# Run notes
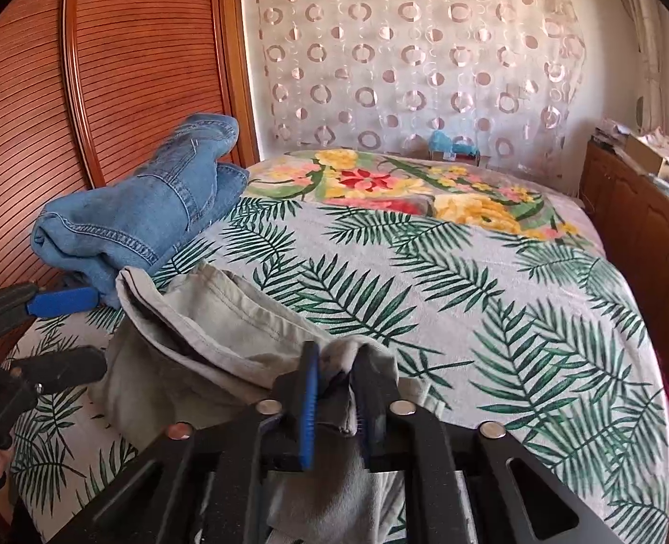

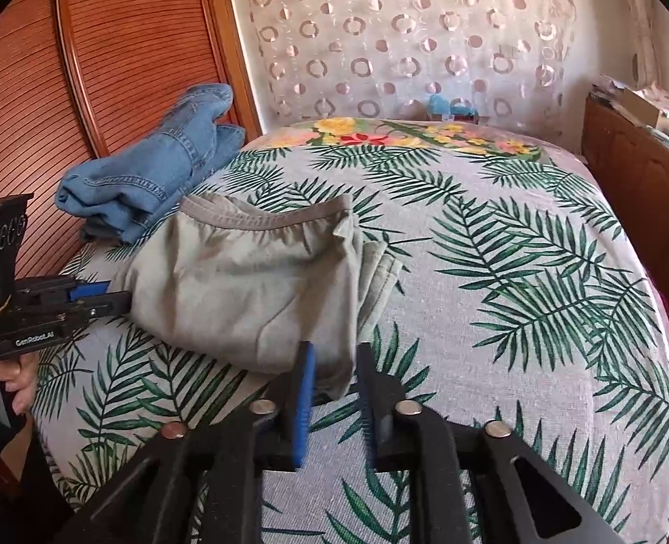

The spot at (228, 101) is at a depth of 0.42 m.
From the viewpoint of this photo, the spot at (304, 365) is 0.10 m away.
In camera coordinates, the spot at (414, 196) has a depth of 0.29 m.
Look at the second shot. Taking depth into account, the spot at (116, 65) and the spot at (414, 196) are 0.97 m apart.
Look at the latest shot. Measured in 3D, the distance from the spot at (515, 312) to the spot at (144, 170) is 0.42 m.
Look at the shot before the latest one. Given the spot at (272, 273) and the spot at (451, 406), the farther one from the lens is the spot at (272, 273).
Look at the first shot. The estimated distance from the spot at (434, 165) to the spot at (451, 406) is 1.33 m.
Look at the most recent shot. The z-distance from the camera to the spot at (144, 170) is 0.32 m.
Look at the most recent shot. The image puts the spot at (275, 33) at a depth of 1.64 m.
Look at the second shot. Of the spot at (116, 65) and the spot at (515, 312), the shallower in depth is the spot at (515, 312).
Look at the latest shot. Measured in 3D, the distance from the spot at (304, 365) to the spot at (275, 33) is 2.35 m.
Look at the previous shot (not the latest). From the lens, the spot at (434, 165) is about 1.30 m away.
